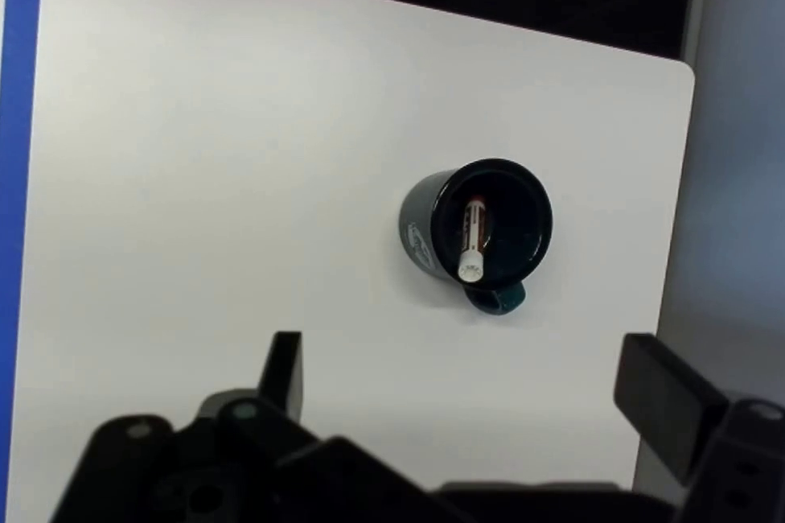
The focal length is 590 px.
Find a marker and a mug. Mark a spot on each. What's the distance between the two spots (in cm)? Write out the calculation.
Marker: pixel (473, 261), depth ~ 44.1 cm
Mug: pixel (491, 179), depth ~ 47.3 cm
Difference across the image ~ 7.1 cm
Depth difference = 47.3 - 44.1 = 3.2 cm
Total distance = sqrt(difference across the image**2 + depth difference**2) = sqrt(7.1**2 + 3.2**2) = 7.8 cm
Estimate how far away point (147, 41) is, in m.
0.470
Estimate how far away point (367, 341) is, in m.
0.546
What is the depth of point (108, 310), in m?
0.488
